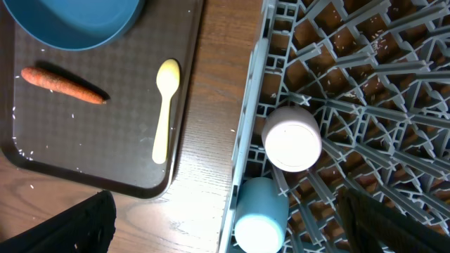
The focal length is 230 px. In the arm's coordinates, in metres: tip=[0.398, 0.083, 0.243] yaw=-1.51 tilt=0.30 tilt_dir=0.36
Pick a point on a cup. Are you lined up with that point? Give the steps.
Cup: at (263, 206)
Going straight down, the gripper lands at: (238, 124)
Error right in the picture ≈ 0.033 m
Error up in the picture ≈ -0.085 m
Picture right, in the arm's axes = (cos(yaw), sin(yaw)) = (cos(-1.51), sin(-1.51)) = (0.061, -0.998)
Picture up, in the arm's axes = (-sin(yaw), cos(yaw)) = (0.998, 0.061)
Move = error right · picture right + error up · picture up = 0.033 · (0.061, -0.998) + (-0.085) · (0.998, 0.061) = (-0.083, -0.038) m
Goal = tip + move = (0.398, 0.083) + (-0.083, -0.038) = (0.315, 0.045) m
Length of the move = √((-0.083)² + (-0.038)²) = 0.091 m
Lined up (within 0.02 m)? 0.091 ≥ 0.02, so no
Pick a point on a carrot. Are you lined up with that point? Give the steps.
Carrot: at (36, 76)
Going straight down, the gripper lands at: (238, 124)
Error right in the picture ≈ -0.299 m
Error up in the picture ≈ 0.069 m
Picture right, in the arm's axes = (cos(yaw), sin(yaw)) = (cos(-1.51), sin(-1.51)) = (0.061, -0.998)
Picture up, in the arm's axes = (-sin(yaw), cos(yaw)) = (0.998, 0.061)
Move = error right · picture right + error up · picture up = -0.299 · (0.061, -0.998) + 0.069 · (0.998, 0.061) = (0.051, 0.303) m
Goal = tip + move = (0.398, 0.083) + (0.051, 0.303) = (0.449, 0.386) m
Length of the move = √(0.051² + 0.303²) = 0.307 m
Lined up (within 0.02 m)? 0.307 ≥ 0.02, so no
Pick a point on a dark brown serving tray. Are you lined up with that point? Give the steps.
Dark brown serving tray: at (91, 147)
Going straight down, the gripper lands at: (238, 124)
Error right in the picture ≈ -0.240 m
Error up in the picture ≈ -0.042 m
Picture right, in the arm's axes = (cos(yaw), sin(yaw)) = (cos(-1.51), sin(-1.51)) = (0.061, -0.998)
Picture up, in the arm's axes = (-sin(yaw), cos(yaw)) = (0.998, 0.061)
Move = error right · picture right + error up · picture up = -0.240 · (0.061, -0.998) + (-0.042) · (0.998, 0.061) = (-0.057, 0.237) m
Goal = tip + move = (0.398, 0.083) + (-0.057, 0.237) = (0.341, 0.320) m
Length of the move = √((-0.057)² + 0.237²) = 0.244 m
Lined up (within 0.02 m)? 0.244 ≥ 0.02, so no
